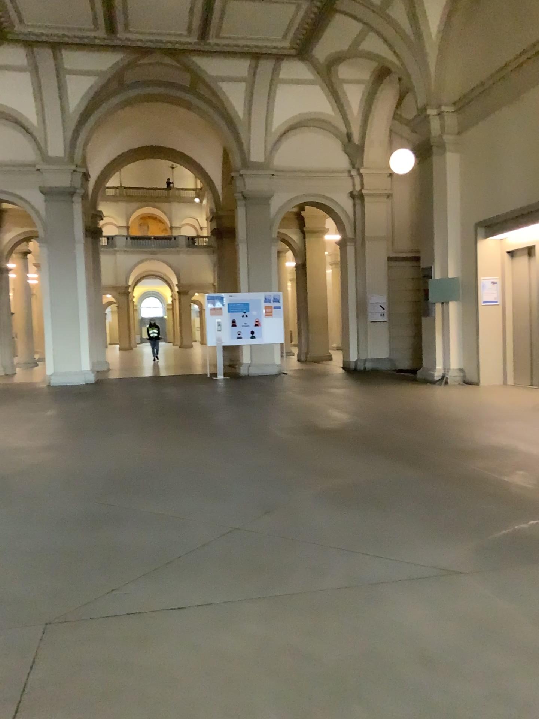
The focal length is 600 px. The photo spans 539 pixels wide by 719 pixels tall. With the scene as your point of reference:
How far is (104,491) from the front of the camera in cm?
385

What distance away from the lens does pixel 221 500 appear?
359cm

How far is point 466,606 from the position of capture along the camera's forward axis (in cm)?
214

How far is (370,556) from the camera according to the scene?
8.69ft

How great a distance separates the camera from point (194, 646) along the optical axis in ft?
6.34

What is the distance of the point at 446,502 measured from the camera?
3396 mm

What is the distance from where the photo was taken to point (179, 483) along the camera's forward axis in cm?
400

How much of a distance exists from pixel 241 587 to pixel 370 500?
1.35 meters

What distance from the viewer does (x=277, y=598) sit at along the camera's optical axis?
2.26m

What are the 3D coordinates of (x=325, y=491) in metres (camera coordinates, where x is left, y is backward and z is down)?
(-0.36, -3.72, 0.87)

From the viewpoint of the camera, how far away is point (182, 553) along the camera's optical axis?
275cm

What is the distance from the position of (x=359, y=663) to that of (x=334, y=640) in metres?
0.14

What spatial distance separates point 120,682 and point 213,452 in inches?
123

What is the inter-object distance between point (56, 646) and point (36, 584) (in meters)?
0.56

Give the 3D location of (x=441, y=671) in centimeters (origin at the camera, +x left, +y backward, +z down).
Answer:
(-51, -176, 94)

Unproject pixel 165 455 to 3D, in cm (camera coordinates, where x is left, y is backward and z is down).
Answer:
(83, -482, 83)
